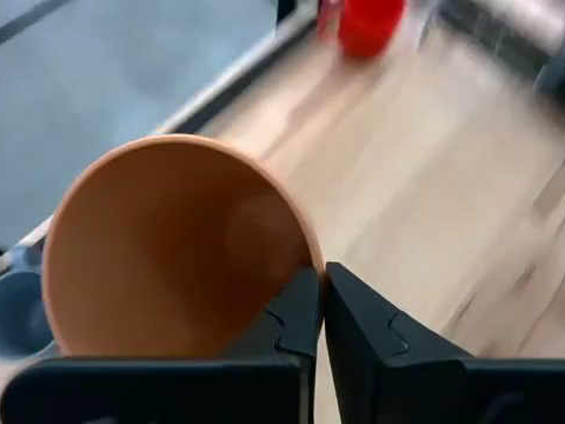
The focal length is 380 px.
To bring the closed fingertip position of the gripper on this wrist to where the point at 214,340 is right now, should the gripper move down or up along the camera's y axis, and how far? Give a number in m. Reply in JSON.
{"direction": "down", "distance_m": 0.029}

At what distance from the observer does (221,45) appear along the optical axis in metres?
1.612

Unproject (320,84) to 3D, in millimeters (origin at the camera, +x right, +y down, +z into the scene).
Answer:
(56, -186, 557)

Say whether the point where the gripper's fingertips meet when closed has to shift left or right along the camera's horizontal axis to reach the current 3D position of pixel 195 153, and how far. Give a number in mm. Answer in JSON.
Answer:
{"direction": "left", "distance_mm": 39}

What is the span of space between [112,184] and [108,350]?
0.051 meters

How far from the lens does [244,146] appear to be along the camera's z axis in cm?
52.1

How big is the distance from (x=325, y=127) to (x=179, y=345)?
0.444m

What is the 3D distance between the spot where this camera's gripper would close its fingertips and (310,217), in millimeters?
388

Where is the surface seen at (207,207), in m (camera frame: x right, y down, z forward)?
(-0.030, -0.002, 0.156)

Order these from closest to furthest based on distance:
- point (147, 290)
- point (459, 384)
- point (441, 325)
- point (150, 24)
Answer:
point (459, 384), point (147, 290), point (441, 325), point (150, 24)

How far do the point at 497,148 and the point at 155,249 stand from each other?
54.5cm

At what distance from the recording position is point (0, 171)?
55.23 inches

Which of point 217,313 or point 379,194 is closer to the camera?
point 217,313

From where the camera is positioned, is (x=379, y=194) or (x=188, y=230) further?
(x=379, y=194)

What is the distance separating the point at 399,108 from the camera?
552mm

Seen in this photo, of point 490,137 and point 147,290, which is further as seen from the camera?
point 490,137

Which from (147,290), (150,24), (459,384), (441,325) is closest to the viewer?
(459,384)

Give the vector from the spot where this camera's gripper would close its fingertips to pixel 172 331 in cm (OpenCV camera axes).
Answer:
(-5.3, 2.4, 3.0)

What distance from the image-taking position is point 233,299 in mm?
165

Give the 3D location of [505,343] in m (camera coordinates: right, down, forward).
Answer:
(0.278, 0.164, 0.465)

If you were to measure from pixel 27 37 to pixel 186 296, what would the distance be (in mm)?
1898

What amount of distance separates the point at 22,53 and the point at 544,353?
1935 mm

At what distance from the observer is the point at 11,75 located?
59.88 inches

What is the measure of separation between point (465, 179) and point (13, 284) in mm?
563

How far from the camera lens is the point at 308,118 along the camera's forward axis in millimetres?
539

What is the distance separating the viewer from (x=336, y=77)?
0.563 meters

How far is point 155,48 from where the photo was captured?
1591mm
